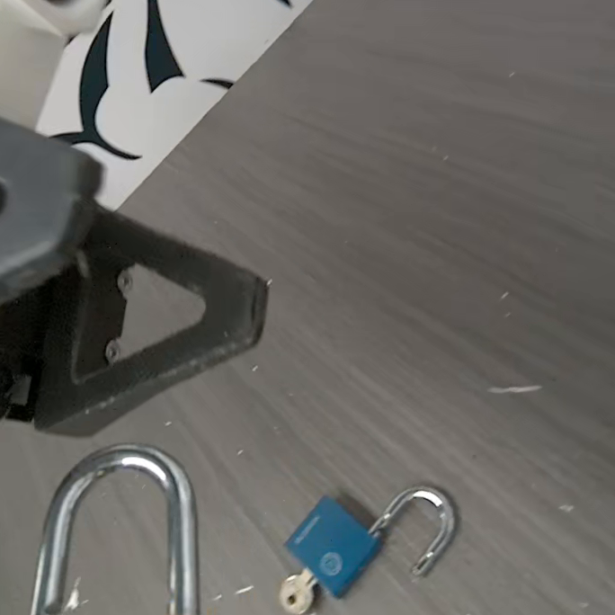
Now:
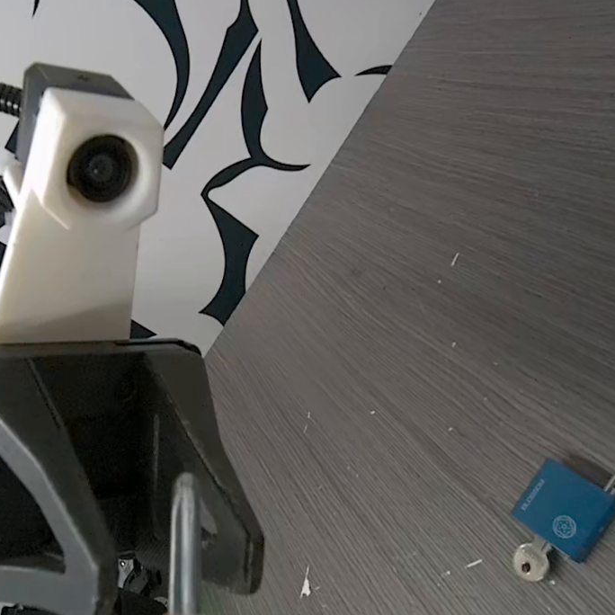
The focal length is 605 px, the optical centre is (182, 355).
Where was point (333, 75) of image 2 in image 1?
[177, 73]
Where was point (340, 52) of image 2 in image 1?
[187, 53]
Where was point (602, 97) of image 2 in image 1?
[411, 167]
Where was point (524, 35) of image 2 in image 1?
[355, 91]
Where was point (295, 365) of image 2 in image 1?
hidden
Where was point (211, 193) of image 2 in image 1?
hidden
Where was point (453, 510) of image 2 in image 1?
[232, 535]
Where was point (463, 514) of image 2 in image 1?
[240, 540]
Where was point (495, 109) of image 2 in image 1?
[322, 151]
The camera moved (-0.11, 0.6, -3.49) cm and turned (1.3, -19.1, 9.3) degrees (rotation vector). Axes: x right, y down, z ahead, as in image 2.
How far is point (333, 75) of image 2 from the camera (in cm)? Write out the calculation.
Same point in image 1: (177, 73)
Lens distortion: small, but non-square pixels can throw off triangulation
Depth by eye ≈ 68.5 cm
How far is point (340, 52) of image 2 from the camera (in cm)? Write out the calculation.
Same point in image 1: (187, 53)
Lens distortion: small, but non-square pixels can throw off triangulation
Depth by eye ≈ 67.7 cm
